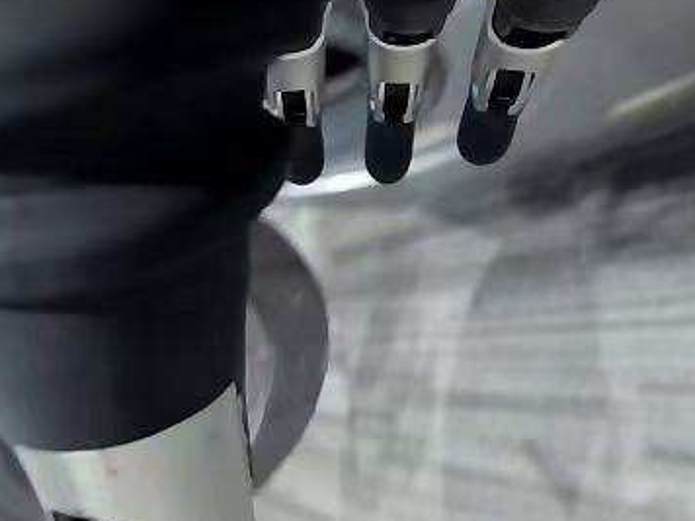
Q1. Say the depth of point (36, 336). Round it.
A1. Point (36, 336) sits about 5 centimeters away.

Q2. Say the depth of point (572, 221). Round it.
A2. Point (572, 221) sits about 70 centimeters away.

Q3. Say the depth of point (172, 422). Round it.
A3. Point (172, 422) sits about 6 centimeters away.

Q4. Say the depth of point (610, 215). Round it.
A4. Point (610, 215) sits about 66 centimeters away.

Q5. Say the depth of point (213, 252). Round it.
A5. Point (213, 252) sits about 6 centimeters away.

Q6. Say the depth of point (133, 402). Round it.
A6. Point (133, 402) sits about 6 centimeters away.

